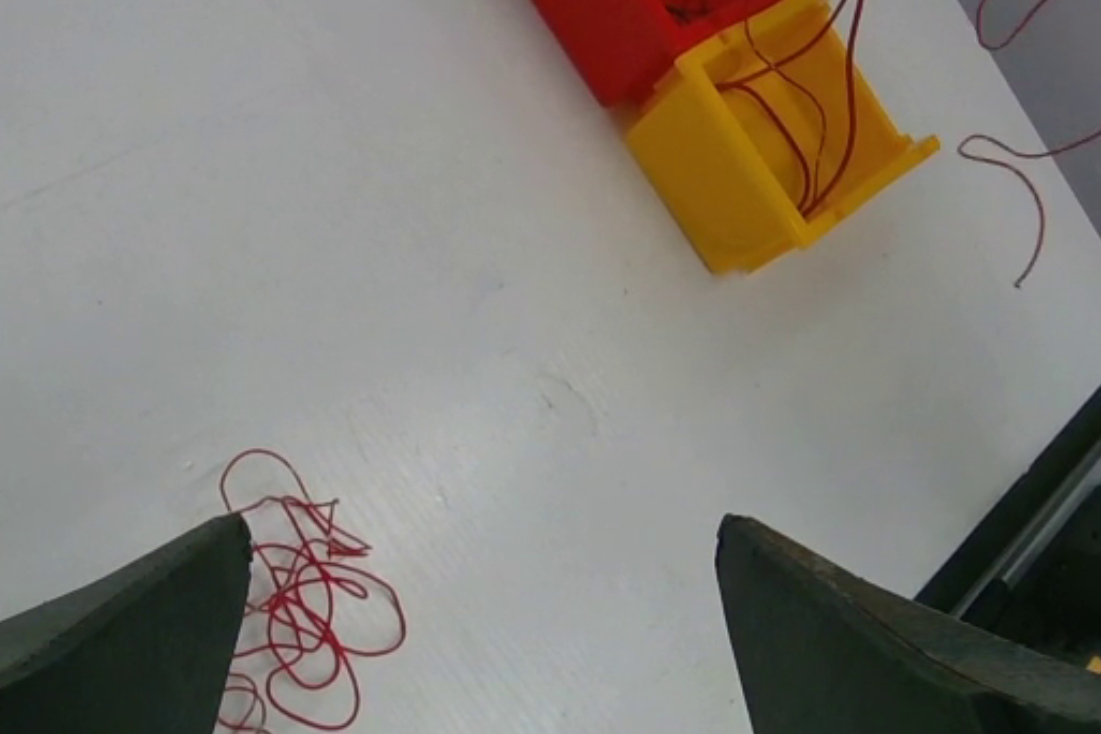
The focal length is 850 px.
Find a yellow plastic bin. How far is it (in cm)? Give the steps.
Pixel: (711, 147)
Opposite edges: (715, 37), (834, 226)
Size in the image = √((834 − 715)² + (226 − 37)²) = 223 px
Actual size ≈ 11.7 cm
Distance = focal length × actual size ÷ size in the image = 850 × 11.7 ÷ 223 = 44.6 cm
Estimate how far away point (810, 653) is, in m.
0.107
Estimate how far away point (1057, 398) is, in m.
0.612
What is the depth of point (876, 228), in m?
0.570
